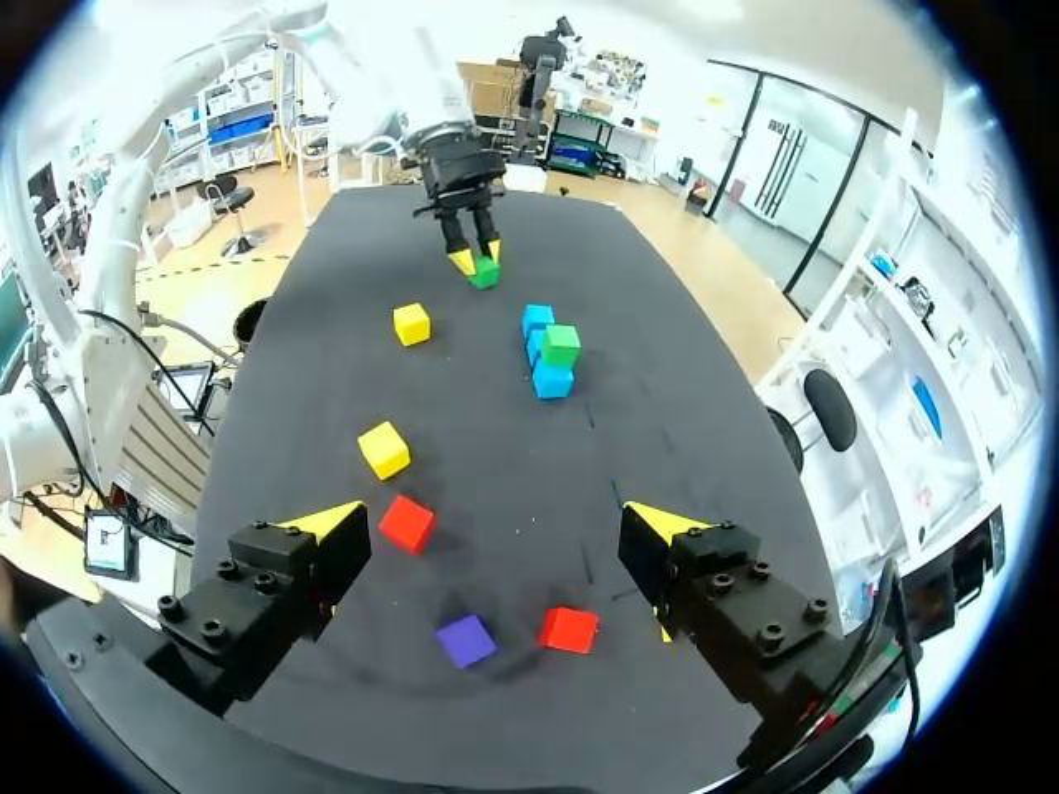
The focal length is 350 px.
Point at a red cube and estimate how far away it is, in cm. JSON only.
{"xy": [406, 521], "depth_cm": 22.5}
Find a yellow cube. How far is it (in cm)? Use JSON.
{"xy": [384, 447], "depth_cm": 25.8}
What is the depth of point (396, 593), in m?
0.21
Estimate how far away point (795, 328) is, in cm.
227.5
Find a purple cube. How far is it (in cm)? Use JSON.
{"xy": [465, 637], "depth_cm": 17.9}
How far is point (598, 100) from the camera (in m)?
3.21
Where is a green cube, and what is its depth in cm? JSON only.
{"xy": [560, 348], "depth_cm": 32.2}
